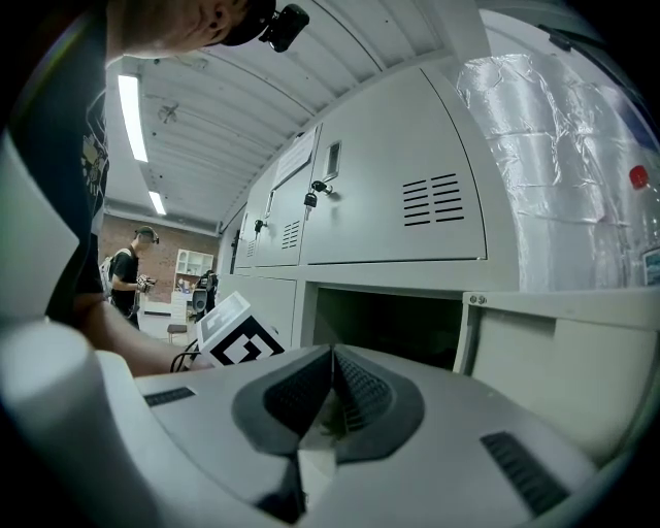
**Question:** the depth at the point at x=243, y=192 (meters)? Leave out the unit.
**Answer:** 2.547

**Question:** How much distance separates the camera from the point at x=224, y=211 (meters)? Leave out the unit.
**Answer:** 3.280

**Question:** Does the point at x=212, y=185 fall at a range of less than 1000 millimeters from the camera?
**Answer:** no

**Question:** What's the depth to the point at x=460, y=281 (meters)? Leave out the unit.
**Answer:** 0.125

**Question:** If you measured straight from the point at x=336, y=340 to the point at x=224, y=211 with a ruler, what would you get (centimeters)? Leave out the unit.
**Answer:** 422.5

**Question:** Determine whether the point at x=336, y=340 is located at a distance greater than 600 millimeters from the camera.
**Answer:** no

